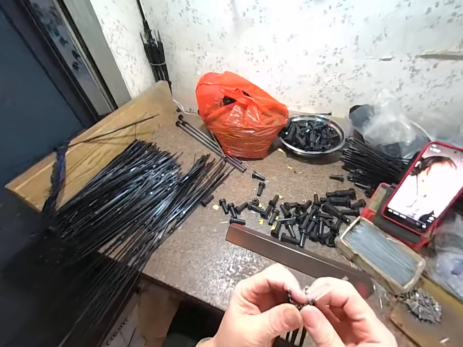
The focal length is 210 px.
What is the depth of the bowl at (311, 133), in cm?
64.9
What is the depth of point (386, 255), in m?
0.394
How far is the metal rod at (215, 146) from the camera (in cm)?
71.2
